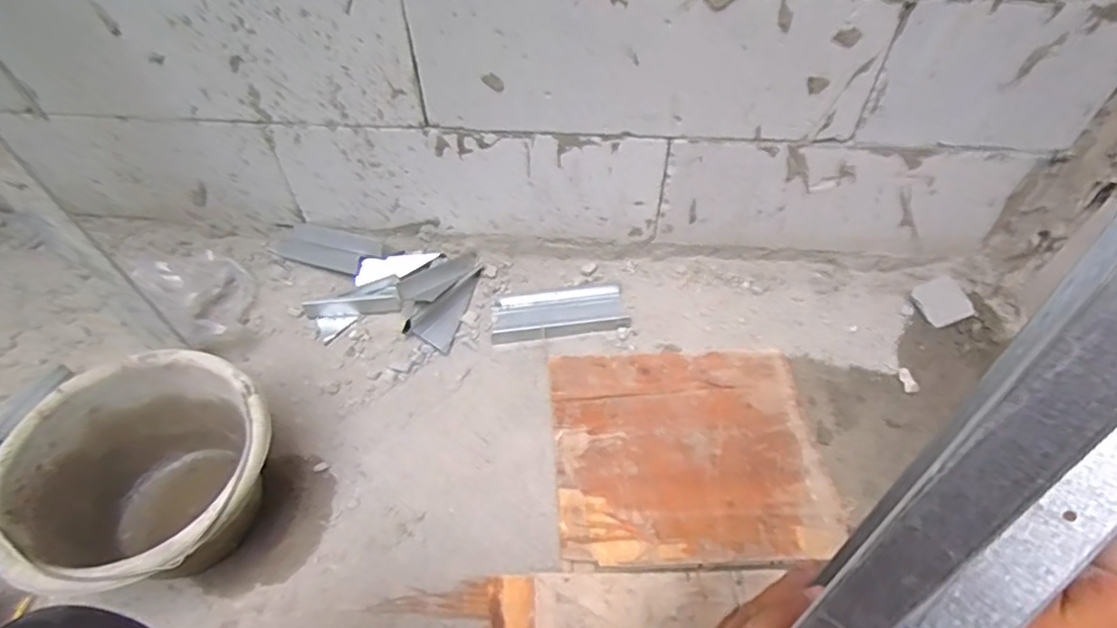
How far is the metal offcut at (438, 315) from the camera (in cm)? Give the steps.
Opposite edges: (481, 266), (438, 352)
Physical size ≈ 15.1 cm
Apparent size = √((481 - 438)² + (352 - 266)²) = 96 px
Focal length ≈ 590 px
Depth = focal length × physical size / apparent size = 590 × 15.1 / 96 = 92.8 cm
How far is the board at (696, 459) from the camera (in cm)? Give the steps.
Opposite edges: (556, 496), (840, 498)
Physical size ≈ 37.6 cm
Apparent size = √((840 - 556)² + (498 - 496)²) = 284 px
Depth = focal length × physical size / apparent size = 590 × 37.6 / 284 = 78.1 cm
